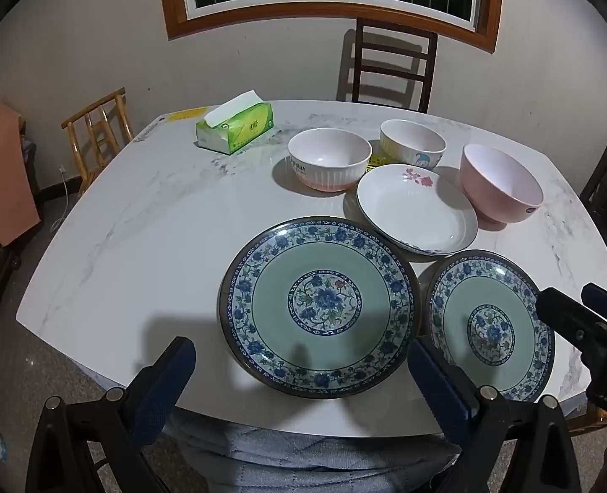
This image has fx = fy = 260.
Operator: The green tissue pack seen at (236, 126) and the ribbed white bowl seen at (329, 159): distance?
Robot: around 181 millimeters
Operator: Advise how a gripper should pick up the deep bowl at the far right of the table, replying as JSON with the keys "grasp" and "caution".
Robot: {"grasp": "pinch the rim with one finger inside and one outside", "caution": "close gently and avoid knocking the white plate beside it"}
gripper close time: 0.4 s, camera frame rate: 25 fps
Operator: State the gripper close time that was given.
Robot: 0.4 s
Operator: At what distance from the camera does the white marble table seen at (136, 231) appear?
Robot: around 333 millimeters
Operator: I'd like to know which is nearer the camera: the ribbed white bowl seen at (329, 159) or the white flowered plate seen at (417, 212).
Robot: the white flowered plate
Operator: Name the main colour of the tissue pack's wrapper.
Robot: Green
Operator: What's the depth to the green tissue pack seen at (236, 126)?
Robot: around 421 millimeters
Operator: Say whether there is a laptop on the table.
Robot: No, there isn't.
